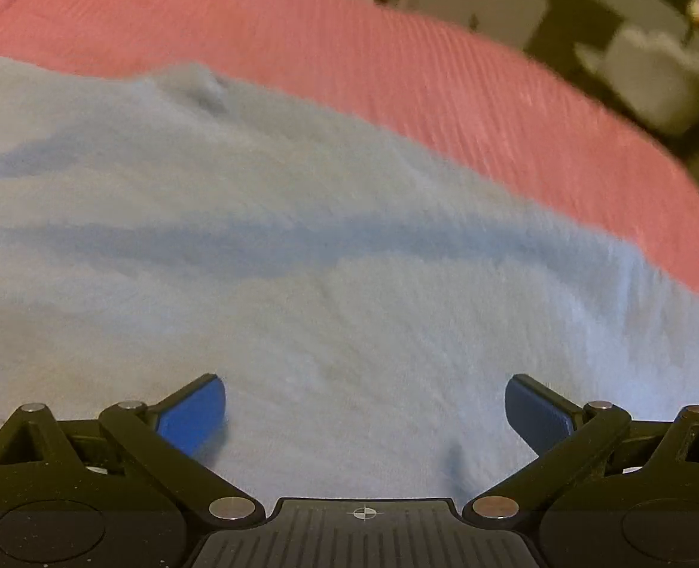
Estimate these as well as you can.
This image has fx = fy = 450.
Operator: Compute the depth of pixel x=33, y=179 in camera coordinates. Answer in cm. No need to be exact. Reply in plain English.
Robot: Relative to the camera, pixel x=33, y=179 sits at a depth of 20 centimetres.
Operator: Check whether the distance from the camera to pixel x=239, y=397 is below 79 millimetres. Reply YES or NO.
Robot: NO
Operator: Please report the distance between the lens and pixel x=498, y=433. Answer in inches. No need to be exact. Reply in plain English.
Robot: Along the camera's viewing axis, pixel x=498, y=433 is 8 inches out.
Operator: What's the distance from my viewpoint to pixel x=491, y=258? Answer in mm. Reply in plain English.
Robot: Seen from the camera, pixel x=491, y=258 lies at a depth of 266 millimetres.
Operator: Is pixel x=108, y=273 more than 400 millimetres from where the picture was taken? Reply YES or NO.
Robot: NO
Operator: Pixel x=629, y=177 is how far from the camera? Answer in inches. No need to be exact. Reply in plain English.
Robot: Measured from the camera, pixel x=629, y=177 is 18 inches away.
